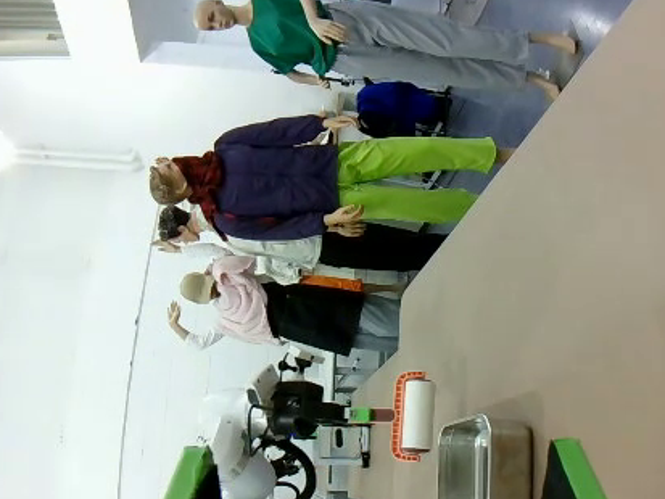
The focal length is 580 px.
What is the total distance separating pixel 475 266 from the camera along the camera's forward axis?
85.8cm

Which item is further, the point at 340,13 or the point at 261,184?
the point at 261,184

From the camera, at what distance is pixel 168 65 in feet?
13.776

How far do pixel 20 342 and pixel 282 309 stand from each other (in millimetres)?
2733

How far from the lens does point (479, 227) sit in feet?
2.864

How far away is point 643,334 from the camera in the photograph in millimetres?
423

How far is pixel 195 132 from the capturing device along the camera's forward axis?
4.861 m

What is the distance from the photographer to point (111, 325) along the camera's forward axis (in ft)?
15.482

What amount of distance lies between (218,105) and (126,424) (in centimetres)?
267.0

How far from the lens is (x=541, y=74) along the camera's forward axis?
98.29 inches

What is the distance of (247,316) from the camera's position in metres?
3.223

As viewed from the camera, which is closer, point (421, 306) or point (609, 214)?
point (609, 214)

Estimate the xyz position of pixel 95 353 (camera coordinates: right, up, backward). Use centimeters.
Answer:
(-200.6, -83.0, -460.7)

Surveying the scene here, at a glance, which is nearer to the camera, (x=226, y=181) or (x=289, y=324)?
(x=226, y=181)

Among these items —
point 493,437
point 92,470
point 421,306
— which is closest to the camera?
point 493,437

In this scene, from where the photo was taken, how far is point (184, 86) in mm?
4395

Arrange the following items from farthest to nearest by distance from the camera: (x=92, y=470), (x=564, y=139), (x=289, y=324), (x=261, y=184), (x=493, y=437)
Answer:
(x=92, y=470) → (x=289, y=324) → (x=261, y=184) → (x=564, y=139) → (x=493, y=437)

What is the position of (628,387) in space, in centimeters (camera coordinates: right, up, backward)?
(24.4, -11.1, -43.1)

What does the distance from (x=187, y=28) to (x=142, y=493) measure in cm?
387.9

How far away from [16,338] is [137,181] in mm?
1804

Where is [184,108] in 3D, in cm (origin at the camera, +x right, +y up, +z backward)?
(-122.2, 116.2, -462.5)

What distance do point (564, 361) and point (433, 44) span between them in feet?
6.813

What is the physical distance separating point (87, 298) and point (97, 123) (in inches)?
59.65
